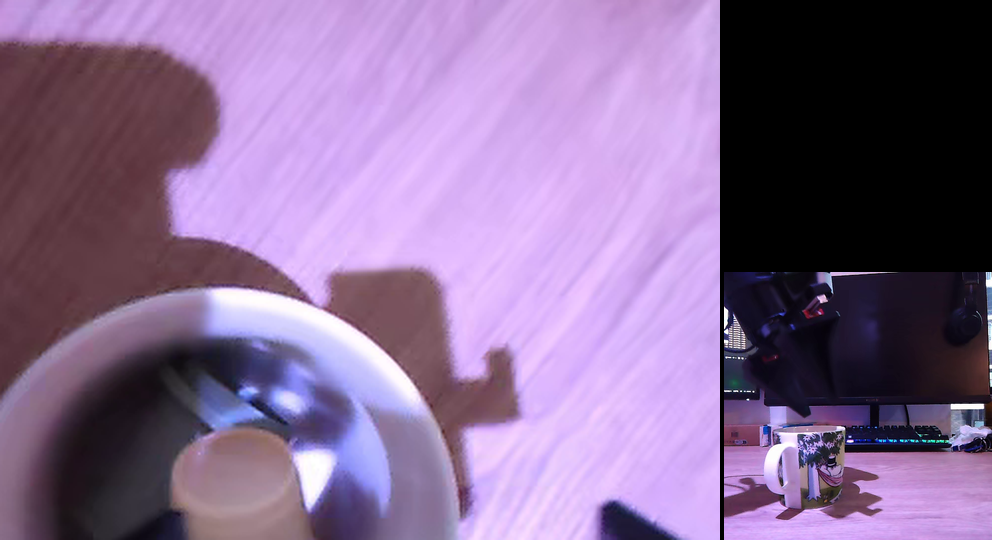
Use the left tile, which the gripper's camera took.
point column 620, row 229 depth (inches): 10.2
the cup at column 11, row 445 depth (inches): 5.8
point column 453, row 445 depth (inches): 9.3
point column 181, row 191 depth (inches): 9.2
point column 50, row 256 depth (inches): 8.9
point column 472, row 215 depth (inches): 9.8
